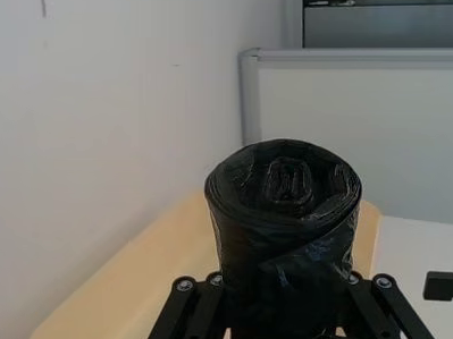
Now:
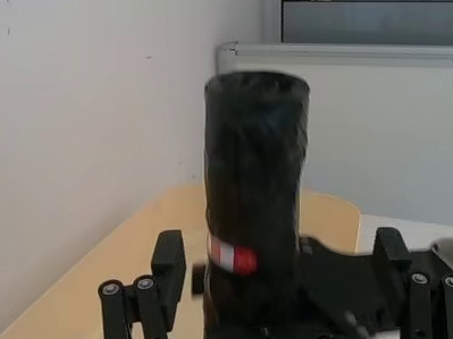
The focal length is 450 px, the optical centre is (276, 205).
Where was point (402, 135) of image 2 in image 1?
[423, 137]
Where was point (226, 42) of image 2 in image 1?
[248, 49]
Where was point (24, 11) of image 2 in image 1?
[60, 25]
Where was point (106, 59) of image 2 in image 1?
[134, 67]
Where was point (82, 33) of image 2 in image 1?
[112, 43]
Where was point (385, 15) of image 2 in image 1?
[407, 18]
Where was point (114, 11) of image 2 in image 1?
[142, 22]
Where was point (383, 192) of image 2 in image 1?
[404, 193]
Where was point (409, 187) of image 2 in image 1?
[430, 189]
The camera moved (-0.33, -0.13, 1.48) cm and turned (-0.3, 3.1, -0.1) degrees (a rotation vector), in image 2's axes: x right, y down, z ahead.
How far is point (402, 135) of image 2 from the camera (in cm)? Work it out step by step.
Same point in image 1: (423, 137)
Lens distortion: small
Without the rotation = (423, 137) rotated by (0.3, -3.1, 0.1) degrees = (397, 136)
Parallax in x = 397 - 402 = -5 px, too small to triangulate
Depth by eye ≈ 71.5 cm
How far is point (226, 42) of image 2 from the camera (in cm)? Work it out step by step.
Same point in image 1: (248, 49)
Lens distortion: small
Without the rotation = (248, 49) rotated by (0.3, -3.1, 0.1) degrees = (224, 46)
Parallax in y = 46 - 42 = 4 px, too small to triangulate
Depth by eye ≈ 76.9 cm
